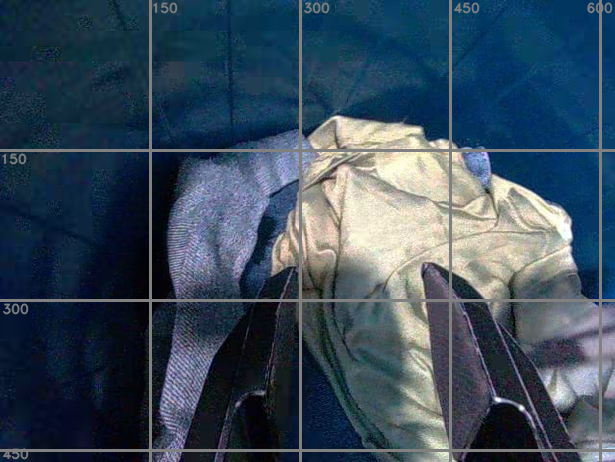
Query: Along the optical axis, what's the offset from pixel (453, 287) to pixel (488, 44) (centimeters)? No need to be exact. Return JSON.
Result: {"estimate_cm": 12}
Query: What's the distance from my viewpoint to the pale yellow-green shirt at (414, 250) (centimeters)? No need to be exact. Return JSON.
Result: {"estimate_cm": 21}
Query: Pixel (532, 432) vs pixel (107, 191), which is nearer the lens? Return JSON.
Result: {"estimate": "pixel (532, 432)"}
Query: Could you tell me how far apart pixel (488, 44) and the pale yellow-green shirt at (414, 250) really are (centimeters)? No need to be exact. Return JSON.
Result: {"estimate_cm": 12}
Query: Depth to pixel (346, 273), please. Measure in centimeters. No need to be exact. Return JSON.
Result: {"estimate_cm": 20}
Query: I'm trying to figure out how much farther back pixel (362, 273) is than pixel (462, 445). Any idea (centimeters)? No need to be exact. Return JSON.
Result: {"estimate_cm": 12}
